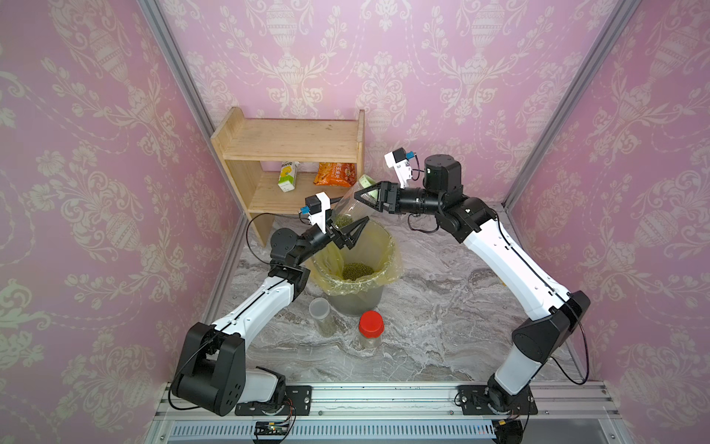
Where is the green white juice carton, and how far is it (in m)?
(288, 170), 0.971 m
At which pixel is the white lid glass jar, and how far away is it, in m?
(319, 308), 0.742 m
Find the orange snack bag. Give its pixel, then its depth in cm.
(327, 174), 97.2 cm
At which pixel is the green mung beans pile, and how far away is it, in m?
(351, 271), 0.972 m
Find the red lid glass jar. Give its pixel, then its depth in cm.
(371, 324), 76.1 cm
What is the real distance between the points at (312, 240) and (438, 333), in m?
0.522
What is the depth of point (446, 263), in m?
1.035
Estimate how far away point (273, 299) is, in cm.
54.6
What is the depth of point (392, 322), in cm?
89.7
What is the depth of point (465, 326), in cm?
88.5
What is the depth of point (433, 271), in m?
1.018
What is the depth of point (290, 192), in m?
0.961
